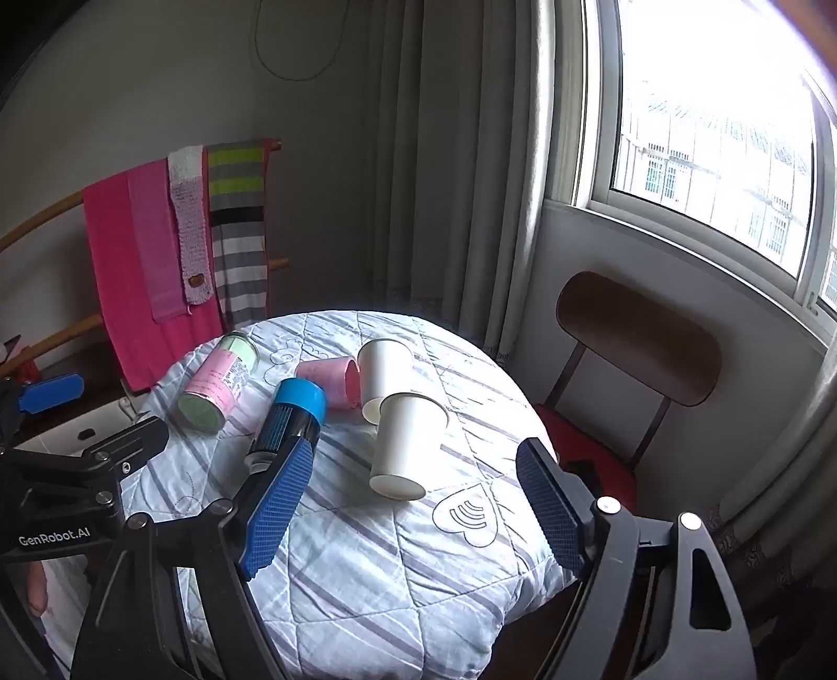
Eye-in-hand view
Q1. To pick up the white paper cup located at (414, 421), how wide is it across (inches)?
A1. 2.2 in

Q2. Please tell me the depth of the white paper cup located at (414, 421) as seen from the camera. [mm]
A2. 284 mm

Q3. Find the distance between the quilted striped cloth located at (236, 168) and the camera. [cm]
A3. 82.3 cm

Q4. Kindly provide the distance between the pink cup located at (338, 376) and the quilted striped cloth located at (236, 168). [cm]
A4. 95.6 cm

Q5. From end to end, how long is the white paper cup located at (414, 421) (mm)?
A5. 100 mm

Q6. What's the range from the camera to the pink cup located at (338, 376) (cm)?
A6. 34.8 cm

